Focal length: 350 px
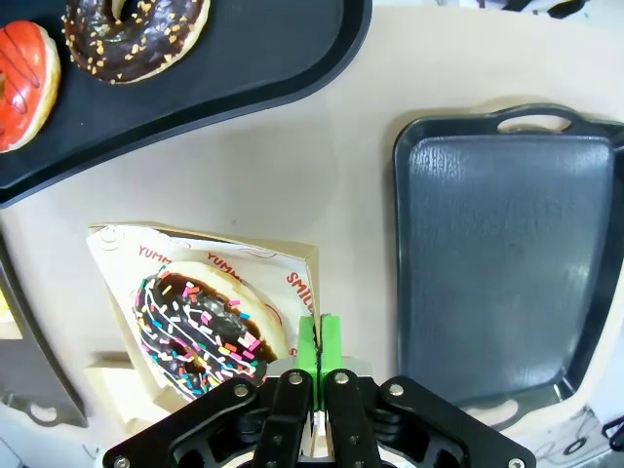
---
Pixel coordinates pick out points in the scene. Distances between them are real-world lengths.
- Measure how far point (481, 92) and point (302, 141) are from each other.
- about 16.3cm
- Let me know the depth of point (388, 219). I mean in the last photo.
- about 31.4cm
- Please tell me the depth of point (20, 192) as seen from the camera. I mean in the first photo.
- about 30.7cm
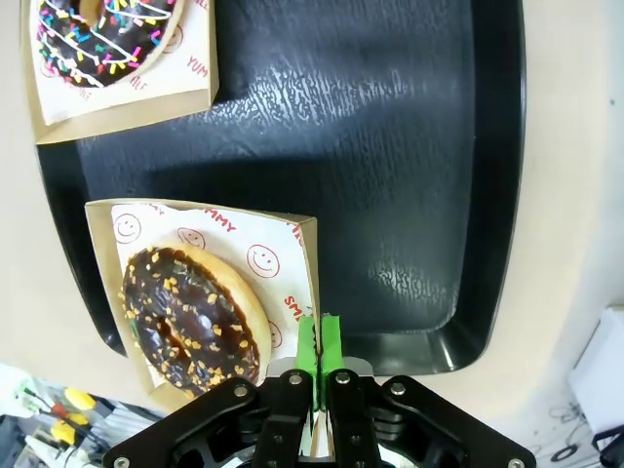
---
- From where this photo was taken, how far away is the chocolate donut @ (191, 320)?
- about 14.7cm
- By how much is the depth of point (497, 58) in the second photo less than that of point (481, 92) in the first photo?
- 12.4cm
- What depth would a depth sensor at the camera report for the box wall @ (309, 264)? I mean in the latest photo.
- about 14.4cm
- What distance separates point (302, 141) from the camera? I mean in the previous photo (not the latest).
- about 28.9cm
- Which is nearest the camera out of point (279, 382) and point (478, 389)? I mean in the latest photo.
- point (279, 382)
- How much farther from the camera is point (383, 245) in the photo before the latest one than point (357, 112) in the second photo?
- 14.9cm
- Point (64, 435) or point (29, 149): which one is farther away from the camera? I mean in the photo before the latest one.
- point (64, 435)
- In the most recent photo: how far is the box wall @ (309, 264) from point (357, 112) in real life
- about 8.6cm
